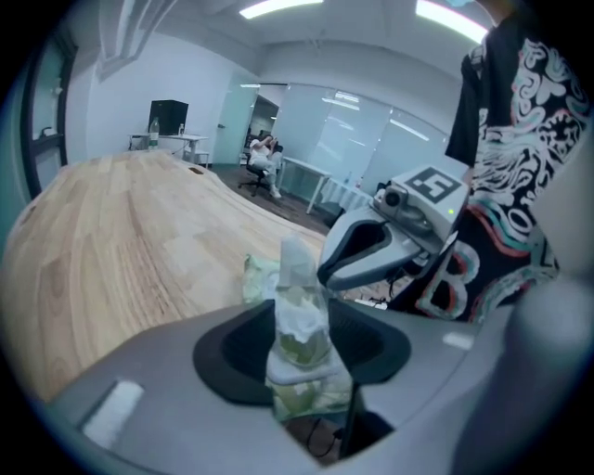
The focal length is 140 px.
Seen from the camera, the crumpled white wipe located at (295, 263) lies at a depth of 133 millimeters.
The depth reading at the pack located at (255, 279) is 134 millimeters.
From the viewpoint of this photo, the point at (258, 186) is 2585 millimeters away.
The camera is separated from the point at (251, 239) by 280 millimeters.
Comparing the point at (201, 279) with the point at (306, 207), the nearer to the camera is the point at (201, 279).
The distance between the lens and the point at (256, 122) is 3211 millimeters.
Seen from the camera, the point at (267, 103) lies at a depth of 2898 millimeters.
